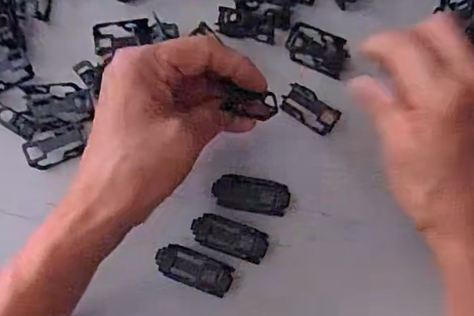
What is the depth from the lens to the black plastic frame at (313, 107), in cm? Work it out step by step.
Edge pixels: (283, 94), (333, 128)
Physical size across the view: about 4.2 cm
Size in pixels = sqrt((333 - 283)^2 + (128 - 94)^2) = 60 px
Focal length: about 480 px
Distance = focal length * physical size / size in pixels = 480 * 4.2 / 60 = 33.6 cm
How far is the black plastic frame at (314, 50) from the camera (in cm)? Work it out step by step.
Edge pixels: (287, 38), (348, 62)
Physical size across the view: about 4.6 cm
Size in pixels = sqrt((348 - 287)^2 + (62 - 38)^2) = 66 px
Distance = focal length * physical size / size in pixels = 480 * 4.6 / 66 = 33.5 cm
